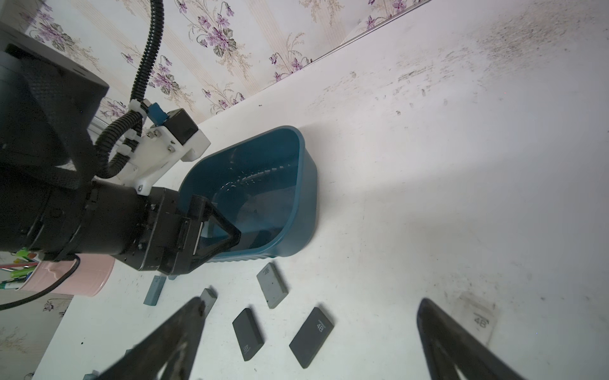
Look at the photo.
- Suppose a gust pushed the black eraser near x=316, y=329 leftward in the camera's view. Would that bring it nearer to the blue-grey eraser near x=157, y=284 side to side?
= yes
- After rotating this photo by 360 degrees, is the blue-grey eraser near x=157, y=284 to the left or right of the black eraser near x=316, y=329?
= left
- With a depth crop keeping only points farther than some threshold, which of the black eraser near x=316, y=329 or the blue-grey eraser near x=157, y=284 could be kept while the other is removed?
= the blue-grey eraser
